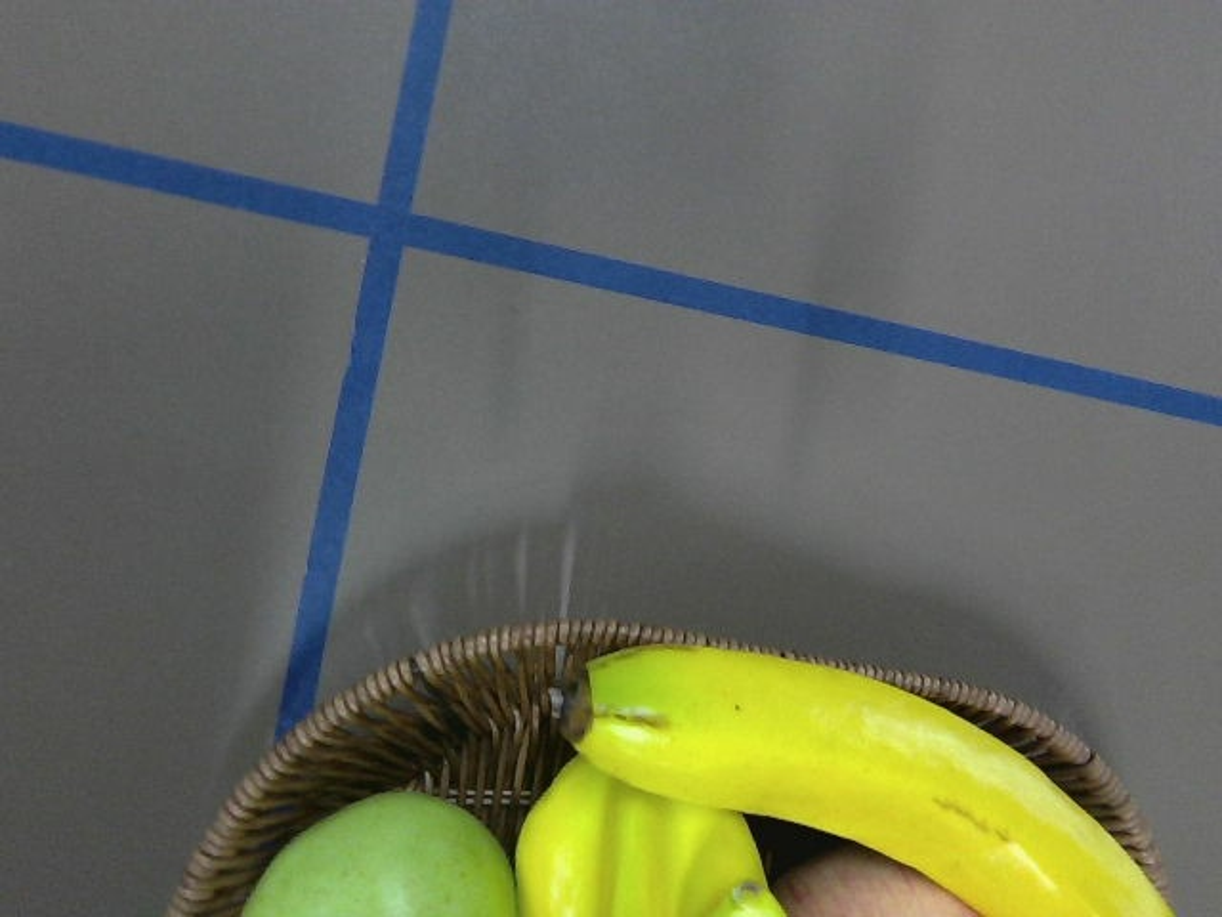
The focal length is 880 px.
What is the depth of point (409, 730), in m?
0.241
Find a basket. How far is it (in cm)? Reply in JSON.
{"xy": [451, 721], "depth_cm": 24.4}
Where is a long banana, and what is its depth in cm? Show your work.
Pixel: (821, 746)
Edge pixels: (586, 670), (1145, 877)
Size in the image = sqrt((1145 - 586)**2 + (877 - 670)**2) = 596 px
Actual size ~ 15.5 cm
Depth = focal length * actual size / size in the image = 880 * 15.5 / 596 = 22.9 cm
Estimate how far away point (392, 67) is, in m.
0.259
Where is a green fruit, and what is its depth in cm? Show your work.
Pixel: (396, 854)
Edge pixels: (279, 853), (503, 853)
Size in the image = 503 - 279 = 224 px
Actual size ~ 5.5 cm
Depth = focal length * actual size / size in the image = 880 * 5.5 / 224 = 21.6 cm
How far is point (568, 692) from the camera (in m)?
0.209
